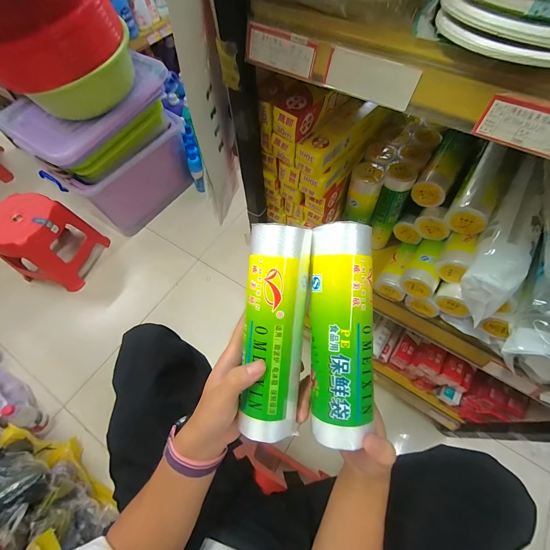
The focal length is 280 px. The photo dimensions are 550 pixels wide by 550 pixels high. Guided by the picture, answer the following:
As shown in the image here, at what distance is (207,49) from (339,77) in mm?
193

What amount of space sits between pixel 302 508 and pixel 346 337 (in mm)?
379

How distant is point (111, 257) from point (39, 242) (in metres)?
0.326

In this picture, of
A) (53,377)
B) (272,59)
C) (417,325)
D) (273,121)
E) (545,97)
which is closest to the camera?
(545,97)

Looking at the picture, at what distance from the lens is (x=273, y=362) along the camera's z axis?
25.1 cm

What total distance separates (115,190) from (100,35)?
575 millimetres

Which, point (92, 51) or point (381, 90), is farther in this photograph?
point (92, 51)

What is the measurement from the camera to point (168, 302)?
4.314 ft

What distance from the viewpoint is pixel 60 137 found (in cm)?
109.3

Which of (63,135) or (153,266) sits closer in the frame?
(63,135)

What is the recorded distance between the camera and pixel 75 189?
1.219 meters

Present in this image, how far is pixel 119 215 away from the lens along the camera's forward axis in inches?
55.59

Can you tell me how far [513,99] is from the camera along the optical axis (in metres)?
0.242

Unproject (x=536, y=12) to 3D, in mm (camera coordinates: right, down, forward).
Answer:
(194, -195, 206)

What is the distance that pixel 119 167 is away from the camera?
4.103 ft

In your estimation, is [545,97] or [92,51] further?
[92,51]

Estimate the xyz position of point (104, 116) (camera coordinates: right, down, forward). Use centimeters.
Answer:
(-66.9, -62.3, 109.1)

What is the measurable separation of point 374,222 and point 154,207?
1.292 meters

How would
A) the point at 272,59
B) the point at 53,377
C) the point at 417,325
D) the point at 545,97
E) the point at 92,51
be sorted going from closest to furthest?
the point at 545,97 < the point at 272,59 < the point at 417,325 < the point at 92,51 < the point at 53,377

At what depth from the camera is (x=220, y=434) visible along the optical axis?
10.54 inches

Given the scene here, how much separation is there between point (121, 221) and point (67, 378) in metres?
0.779

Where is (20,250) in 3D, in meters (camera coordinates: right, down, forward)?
(-1.040, -0.100, 1.134)

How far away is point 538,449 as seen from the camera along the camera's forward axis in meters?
0.974
